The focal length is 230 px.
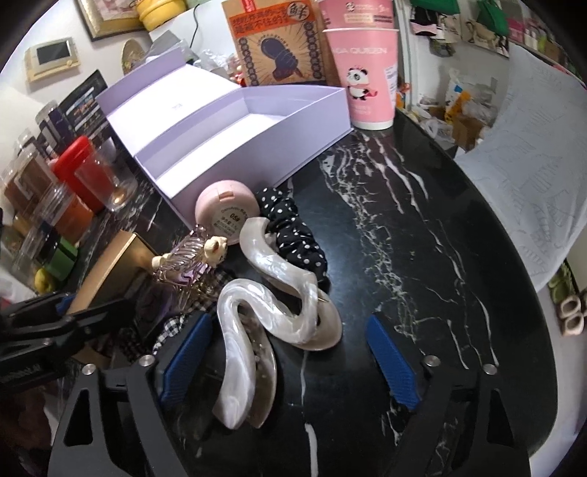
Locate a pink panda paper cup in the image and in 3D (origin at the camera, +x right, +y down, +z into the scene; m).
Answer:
(367, 73), at (0.083, -0.187, 0.175)

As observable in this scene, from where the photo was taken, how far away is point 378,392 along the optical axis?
99 millimetres

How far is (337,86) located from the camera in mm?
271

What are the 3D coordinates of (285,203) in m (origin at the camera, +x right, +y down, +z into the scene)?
(-0.002, -0.034, 0.160)

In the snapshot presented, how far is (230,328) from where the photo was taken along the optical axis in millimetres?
104

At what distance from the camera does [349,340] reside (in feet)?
0.394

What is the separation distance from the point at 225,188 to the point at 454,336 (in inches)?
6.98

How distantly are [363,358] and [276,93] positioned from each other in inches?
13.71

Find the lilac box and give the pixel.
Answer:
(235, 147)

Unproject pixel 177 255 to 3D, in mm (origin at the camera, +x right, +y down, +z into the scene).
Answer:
(-68, 3, 125)

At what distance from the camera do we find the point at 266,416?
3.77 inches

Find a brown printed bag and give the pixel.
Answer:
[275,48]

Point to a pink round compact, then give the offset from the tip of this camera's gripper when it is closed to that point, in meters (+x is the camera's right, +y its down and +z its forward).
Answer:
(224, 213), offset (-0.047, -0.063, 0.024)

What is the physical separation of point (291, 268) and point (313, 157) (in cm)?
15.7

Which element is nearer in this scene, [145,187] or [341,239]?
[341,239]

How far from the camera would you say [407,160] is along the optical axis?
0.638 feet

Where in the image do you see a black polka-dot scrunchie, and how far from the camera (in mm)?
(294, 235), 143 mm

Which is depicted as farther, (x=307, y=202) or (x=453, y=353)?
(x=307, y=202)

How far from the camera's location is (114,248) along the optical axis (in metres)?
0.123

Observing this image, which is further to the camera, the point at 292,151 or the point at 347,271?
the point at 292,151

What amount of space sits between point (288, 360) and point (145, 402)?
89mm

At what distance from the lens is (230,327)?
0.104 meters
